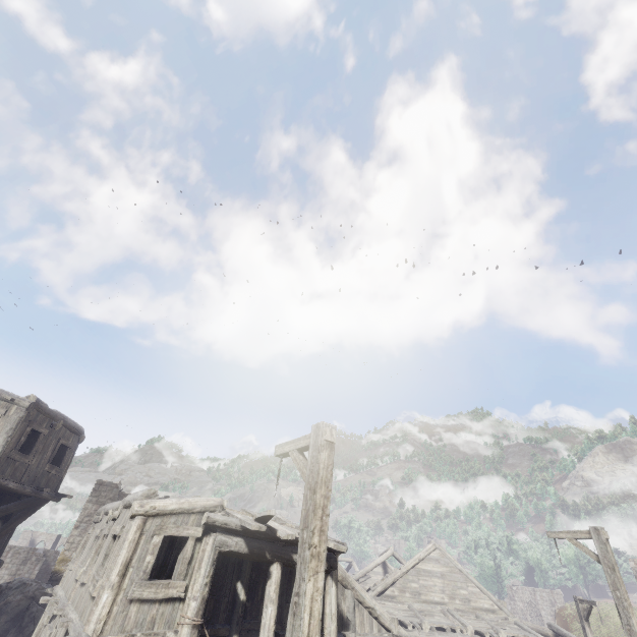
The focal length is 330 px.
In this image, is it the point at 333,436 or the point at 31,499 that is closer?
the point at 333,436

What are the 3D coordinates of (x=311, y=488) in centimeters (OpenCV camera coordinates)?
(-9, 243, 458)

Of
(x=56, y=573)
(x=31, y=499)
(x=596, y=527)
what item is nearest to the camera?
(x=596, y=527)

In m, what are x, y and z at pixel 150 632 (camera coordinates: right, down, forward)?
(-4.02, 7.55, 7.80)

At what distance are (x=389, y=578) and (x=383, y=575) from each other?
1447cm

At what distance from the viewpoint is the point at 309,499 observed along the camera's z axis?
452 centimetres

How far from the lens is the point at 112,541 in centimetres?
935

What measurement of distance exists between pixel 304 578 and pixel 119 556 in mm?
6972

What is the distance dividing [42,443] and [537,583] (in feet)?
277

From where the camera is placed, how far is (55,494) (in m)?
15.4

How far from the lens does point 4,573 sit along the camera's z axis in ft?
109

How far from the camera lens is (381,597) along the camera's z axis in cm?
1875

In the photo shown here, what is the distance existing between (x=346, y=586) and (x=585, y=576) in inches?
3019

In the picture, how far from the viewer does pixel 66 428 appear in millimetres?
15854

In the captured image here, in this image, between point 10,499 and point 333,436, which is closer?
point 333,436

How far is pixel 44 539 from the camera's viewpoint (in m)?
71.2

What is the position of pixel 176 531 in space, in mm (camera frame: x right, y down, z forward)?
(-3908, 5937, 9000)

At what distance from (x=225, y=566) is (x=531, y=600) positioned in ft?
163

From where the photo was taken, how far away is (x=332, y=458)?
4.90 m

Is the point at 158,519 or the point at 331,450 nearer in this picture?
the point at 331,450

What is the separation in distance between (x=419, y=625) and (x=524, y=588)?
37553mm

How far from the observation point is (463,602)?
756 inches

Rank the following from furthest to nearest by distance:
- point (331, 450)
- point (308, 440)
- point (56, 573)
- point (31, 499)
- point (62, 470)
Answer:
point (56, 573) → point (62, 470) → point (31, 499) → point (308, 440) → point (331, 450)
